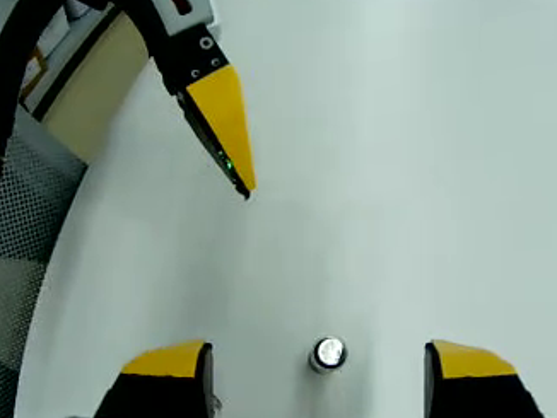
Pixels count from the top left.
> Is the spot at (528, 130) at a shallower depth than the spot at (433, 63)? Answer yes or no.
yes
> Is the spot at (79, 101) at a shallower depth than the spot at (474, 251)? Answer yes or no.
no
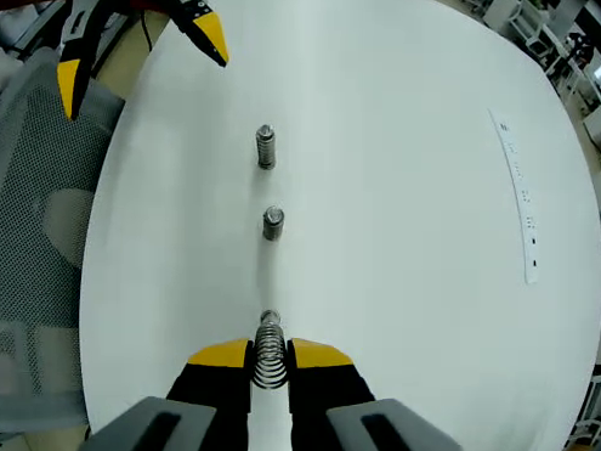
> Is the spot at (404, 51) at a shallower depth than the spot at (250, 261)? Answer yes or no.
no
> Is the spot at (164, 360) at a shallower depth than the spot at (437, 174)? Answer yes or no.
yes
